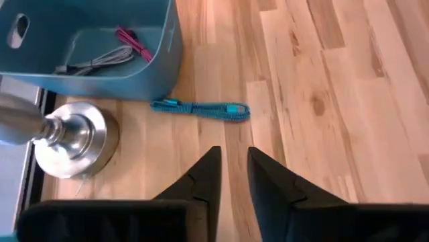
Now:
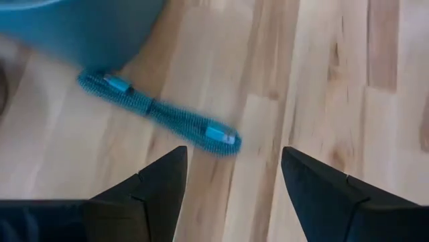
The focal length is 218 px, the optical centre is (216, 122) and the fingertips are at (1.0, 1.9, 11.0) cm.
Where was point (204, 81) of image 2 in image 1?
[217, 83]
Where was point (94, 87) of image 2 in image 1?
[160, 107]
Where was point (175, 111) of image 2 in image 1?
[207, 105]
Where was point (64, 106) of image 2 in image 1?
[147, 124]
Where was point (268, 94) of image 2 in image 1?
[258, 78]
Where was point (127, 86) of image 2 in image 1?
[176, 100]
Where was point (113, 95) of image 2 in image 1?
[171, 108]
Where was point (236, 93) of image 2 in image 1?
[239, 85]
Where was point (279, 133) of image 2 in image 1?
[273, 97]
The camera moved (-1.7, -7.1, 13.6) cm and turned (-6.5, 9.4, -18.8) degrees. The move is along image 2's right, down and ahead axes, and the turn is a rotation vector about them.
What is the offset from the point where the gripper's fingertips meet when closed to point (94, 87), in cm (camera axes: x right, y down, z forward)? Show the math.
Match in image 1: (160, 107)
Lens distortion: small
With the camera's turn undone = (160, 107) rotated by (6.5, -9.4, 18.8) degrees = (132, 56)
Disparity in x = 132 - 94 = 38 px
Pixels from centre = 132 - 216 = -84 px
Depth = (focal length * move right - pixels from centre * move ahead) / disparity = (218 * (-1.7) - (-84) * 13.6) / 38 = (-370.6 - (-1142.4)) / 38 = 771.8 / 38 = 20.3 cm
Right of the camera = (x - centre x) * depth / focal length = (94 - 216) * 20.3 / 218 = -11.4 cm
Down from the camera = (y - centre y) * depth / focal length = (87 - 122) * 20.3 / 218 = -3.3 cm
Offset = (right, down, depth) - fingertips = (-11.4, -3.3, 20.3) - (1.0, 1.9, 11.0) = (-12.4, -5.2, 9.3) cm
Would closing now pinch that exact spot? no
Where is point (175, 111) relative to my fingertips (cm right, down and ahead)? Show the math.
Match in image 1: (207, 105)
Lens distortion: small
With the camera's turn undone = (207, 105) rotated by (6.5, -9.4, 18.8) degrees = (181, 72)
Disparity in y = 72 - 111 = -39 px
Pixels from centre = 72 - 122 = -50 px
Depth = (focal length * move down - pixels from centre * move ahead) / disparity = (218 * (-7.1) - (-50) * 13.6) / (-39) = (-1547.8 - (-680)) / (-39) = -867.8 / (-39) = 22.3 cm
Right of the camera = (x - centre x) * depth / focal length = (175 - 216) * 22.3 / 218 = -4.2 cm
Down from the camera = (y - centre y) * depth / focal length = (111 - 122) * 22.3 / 218 = -1.1 cm
Offset = (right, down, depth) - fingertips = (-4.2, -1.1, 22.3) - (1.0, 1.9, 11.0) = (-5.2, -3.0, 11.3) cm
Would closing now pinch that exact spot? no
